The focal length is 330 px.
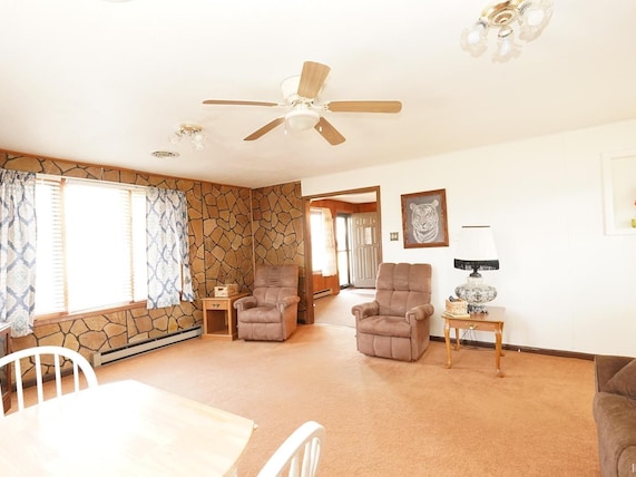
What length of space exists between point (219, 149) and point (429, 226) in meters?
2.78

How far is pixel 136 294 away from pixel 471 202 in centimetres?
448

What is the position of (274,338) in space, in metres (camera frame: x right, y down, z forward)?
(-0.59, 1.35, 4.42)

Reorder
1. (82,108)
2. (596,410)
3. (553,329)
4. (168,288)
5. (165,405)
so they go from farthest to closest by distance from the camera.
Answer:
1. (168,288)
2. (553,329)
3. (82,108)
4. (596,410)
5. (165,405)

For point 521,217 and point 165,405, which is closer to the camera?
point 165,405

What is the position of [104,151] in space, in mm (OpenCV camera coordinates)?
(-2249, -919, 3375)

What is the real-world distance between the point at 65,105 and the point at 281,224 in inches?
143

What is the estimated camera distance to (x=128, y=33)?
5.23 feet

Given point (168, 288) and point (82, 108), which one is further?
point (168, 288)

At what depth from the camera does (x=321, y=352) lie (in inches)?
157

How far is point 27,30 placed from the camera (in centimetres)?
153

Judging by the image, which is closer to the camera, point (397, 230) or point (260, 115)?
point (260, 115)

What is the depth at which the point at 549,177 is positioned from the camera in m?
3.63

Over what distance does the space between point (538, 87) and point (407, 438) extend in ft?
8.67

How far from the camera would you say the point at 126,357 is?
395cm

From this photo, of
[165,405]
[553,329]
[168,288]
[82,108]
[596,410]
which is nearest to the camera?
[165,405]

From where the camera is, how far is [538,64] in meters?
2.10

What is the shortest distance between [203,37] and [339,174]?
355 centimetres

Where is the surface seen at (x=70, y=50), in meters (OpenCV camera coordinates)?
(-1.31, -0.99, 1.69)

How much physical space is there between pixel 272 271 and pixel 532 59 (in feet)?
13.3

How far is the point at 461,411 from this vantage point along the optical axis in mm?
2497

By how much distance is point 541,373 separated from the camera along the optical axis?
3.13 m

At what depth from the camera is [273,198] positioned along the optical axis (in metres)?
5.77
